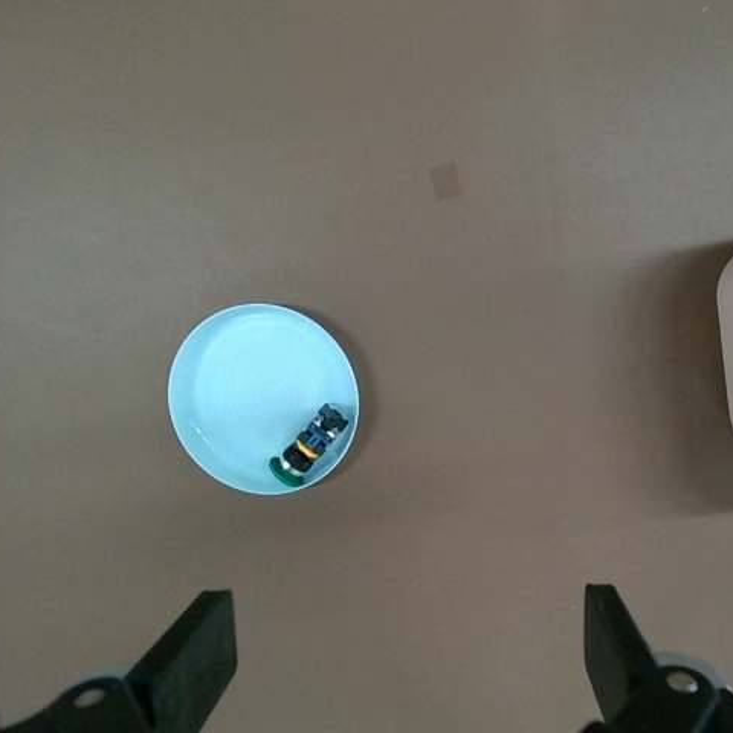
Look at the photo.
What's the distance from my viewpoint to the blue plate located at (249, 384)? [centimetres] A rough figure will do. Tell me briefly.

The estimated depth of the blue plate located at (249, 384) from the camera is 58cm.

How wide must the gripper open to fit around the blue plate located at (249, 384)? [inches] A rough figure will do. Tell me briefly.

The blue plate located at (249, 384) is approximately 7in in width.

